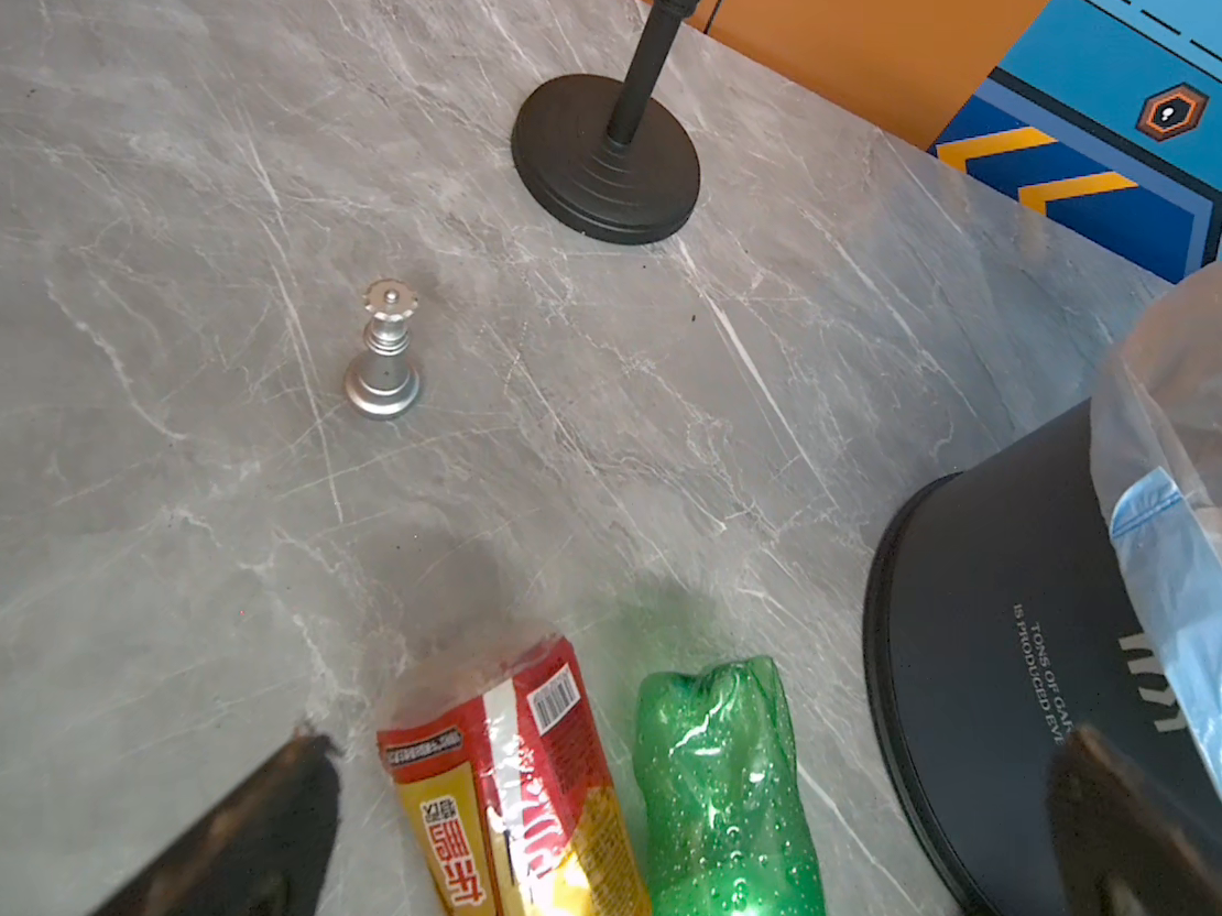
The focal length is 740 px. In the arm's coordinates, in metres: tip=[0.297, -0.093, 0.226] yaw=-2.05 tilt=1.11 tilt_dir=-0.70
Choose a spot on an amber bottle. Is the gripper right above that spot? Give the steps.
Amber bottle: at (512, 827)
Spot straight below the gripper: (464, 848)
Offset right in the image ≈ 0.012 m
Offset up in the image ≈ 0.005 m
Image right, in the arm's axes = (cos(yaw), sin(yaw)) = (cos(-2.05), sin(-2.05)) = (-0.461, -0.887)
Image up, in the arm's axes = (-sin(yaw), cos(yaw)) = (0.887, -0.461)
Move = offset right * image right + offset up * image up = 0.012 * (-0.461, -0.887) + 0.005 * (0.887, -0.461) = (-0.001, -0.013) m
New position = tip + move = (0.297, -0.093) + (-0.001, -0.013) = (0.296, -0.106) m
Distance to move = sqrt((-0.001)^2 + (-0.013)^2) = 0.013 m
Lined up (within 0.02 m)? 0.013 < 0.02, so yes
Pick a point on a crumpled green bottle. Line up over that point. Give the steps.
Crumpled green bottle: at (730, 827)
Spot straight below the gripper: (464, 848)
Offset right in the image ≈ 0.086 m
Offset up in the image ≈ 0.006 m
Image right, in the arm's axes = (cos(yaw), sin(yaw)) = (cos(-2.05), sin(-2.05)) = (-0.461, -0.887)
Image up, in the arm's axes = (-sin(yaw), cos(yaw)) = (0.887, -0.461)
Move = offset right * image right + offset up * image up = 0.086 * (-0.461, -0.887) + 0.006 * (0.887, -0.461) = (-0.034, -0.079) m
New position = tip + move = (0.297, -0.093) + (-0.034, -0.079) = (0.263, -0.172) m
Distance to move = sqrt((-0.034)^2 + (-0.079)^2) = 0.086 m
Lined up before moving (within 0.02 m)? 0.086 >= 0.02, so no
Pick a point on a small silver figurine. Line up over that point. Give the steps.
Small silver figurine: at (388, 350)
Spot straight below the gripper: (464, 848)
Offset right in the image ≈ -0.053 m
Offset up in the image ≈ 0.155 m
Image right, in the arm's axes = (cos(yaw), sin(yaw)) = (cos(-2.05), sin(-2.05)) = (-0.461, -0.887)
Image up, in the arm's axes = (-sin(yaw), cos(yaw)) = (0.887, -0.461)
Move = offset right * image right + offset up * image up = -0.053 * (-0.461, -0.887) + 0.155 * (0.887, -0.461) = (0.162, -0.024) m
New position = tip + move = (0.297, -0.093) + (0.162, -0.024) = (0.459, -0.117) m
Distance to move = sqrt(0.162^2 + (-0.024)^2) = 0.164 m
Lined up before moving (within 0.02 m)? 0.164 >= 0.02, so no
